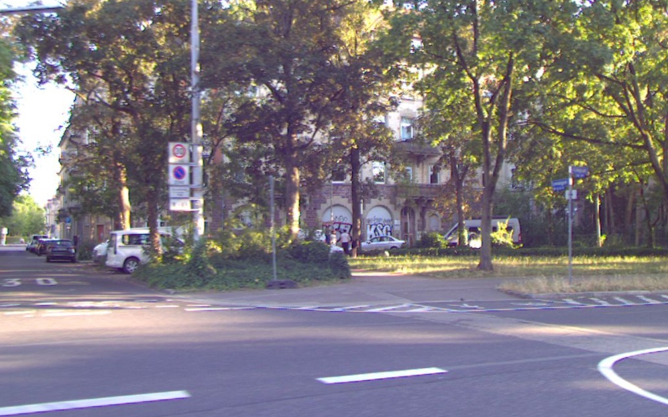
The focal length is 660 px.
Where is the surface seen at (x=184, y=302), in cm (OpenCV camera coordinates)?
(-350, 211, 1531)

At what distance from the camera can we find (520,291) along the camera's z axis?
18.0m

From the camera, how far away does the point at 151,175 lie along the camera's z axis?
22.9m

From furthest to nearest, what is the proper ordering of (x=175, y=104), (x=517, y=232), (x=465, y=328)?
(x=517, y=232) → (x=175, y=104) → (x=465, y=328)

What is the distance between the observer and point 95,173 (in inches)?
1209

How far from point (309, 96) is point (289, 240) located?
510 cm

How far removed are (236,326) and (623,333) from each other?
6.14 m

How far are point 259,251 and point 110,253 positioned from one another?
8.97m

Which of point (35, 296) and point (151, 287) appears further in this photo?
point (151, 287)

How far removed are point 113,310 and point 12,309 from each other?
203 centimetres

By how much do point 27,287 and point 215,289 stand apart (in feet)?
19.4

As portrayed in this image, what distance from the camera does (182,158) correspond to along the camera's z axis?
19.1m

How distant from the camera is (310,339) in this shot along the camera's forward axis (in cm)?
944

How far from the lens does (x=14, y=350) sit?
27.8 ft

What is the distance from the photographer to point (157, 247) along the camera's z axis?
23461 millimetres

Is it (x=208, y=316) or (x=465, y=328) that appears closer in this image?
(x=465, y=328)

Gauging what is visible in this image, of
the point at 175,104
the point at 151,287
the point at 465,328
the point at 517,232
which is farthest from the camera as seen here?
the point at 517,232

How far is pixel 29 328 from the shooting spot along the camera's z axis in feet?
35.4

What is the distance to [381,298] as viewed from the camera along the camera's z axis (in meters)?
16.2

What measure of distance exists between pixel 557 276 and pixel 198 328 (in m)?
15.1

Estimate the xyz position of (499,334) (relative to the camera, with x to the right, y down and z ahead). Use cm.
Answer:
(253, 186, 1007)

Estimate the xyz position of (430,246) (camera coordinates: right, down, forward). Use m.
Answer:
(5.53, 2.12, 38.08)

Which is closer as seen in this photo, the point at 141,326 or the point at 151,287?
the point at 141,326
